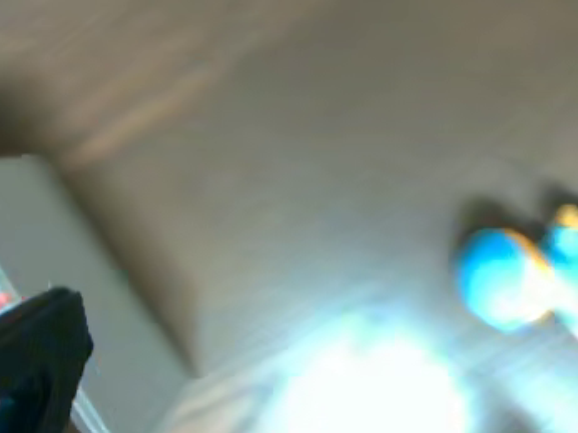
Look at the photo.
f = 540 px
<question>I need to line up with the blue-and-yellow toy at pixel [565, 277]. How far sideways? Round it.</question>
<answer>13 cm right</answer>
<question>Along the approach axis only, how far from the fingertips to the blue-and-yellow toy at pixel [565, 277]? Round it.</question>
<answer>17 cm</answer>
